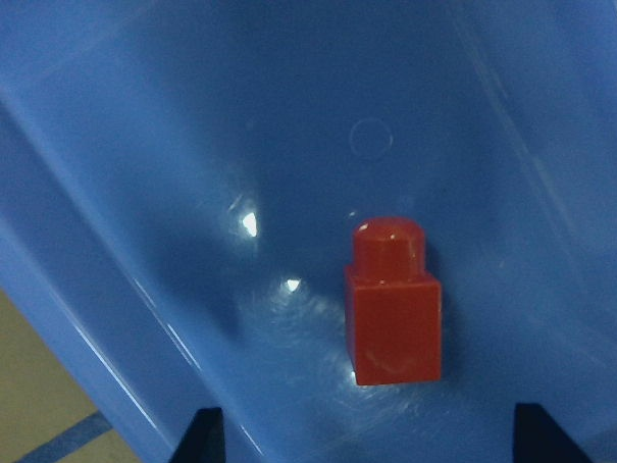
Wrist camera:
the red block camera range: 16.2 centimeters
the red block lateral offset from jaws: Right 1.0 centimeters
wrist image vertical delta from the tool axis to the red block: Up 4.0 centimeters
